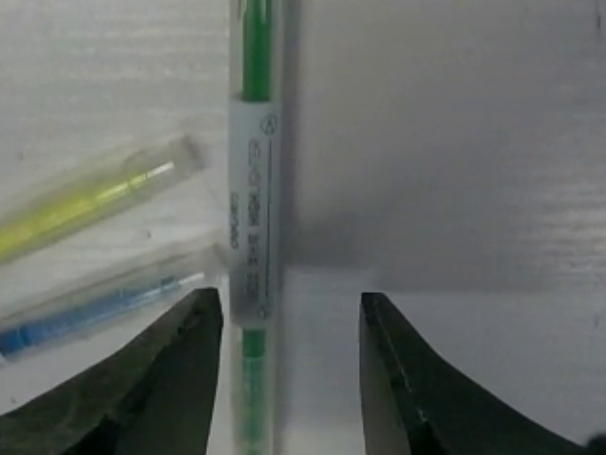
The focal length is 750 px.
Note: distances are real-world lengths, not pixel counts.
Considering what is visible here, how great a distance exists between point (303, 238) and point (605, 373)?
0.07 m

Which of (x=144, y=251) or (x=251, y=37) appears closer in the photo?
(x=251, y=37)

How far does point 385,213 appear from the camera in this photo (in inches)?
5.79

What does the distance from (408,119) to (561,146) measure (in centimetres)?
2.8

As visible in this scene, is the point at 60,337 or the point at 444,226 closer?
the point at 444,226

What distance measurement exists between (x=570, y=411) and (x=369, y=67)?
87 mm

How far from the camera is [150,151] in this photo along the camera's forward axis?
148 mm

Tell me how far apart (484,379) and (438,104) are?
6.2 cm

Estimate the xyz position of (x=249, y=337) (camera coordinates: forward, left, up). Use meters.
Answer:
(0.161, 0.011, -0.023)

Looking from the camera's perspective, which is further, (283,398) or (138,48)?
(283,398)

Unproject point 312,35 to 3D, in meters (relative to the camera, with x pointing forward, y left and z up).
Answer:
(0.134, -0.002, 0.034)

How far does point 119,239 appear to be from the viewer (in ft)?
0.52

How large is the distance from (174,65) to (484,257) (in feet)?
0.23

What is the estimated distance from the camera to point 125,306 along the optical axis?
6.46 inches

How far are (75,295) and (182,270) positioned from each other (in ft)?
0.09

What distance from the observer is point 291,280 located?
0.16 meters

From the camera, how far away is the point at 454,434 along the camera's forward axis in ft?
0.26

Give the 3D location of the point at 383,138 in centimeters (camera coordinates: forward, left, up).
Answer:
(14.1, -1.5, 1.7)

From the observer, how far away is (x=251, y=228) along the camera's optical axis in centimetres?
15.0

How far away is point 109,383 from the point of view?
0.318 ft

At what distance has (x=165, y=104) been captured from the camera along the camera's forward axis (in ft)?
0.47
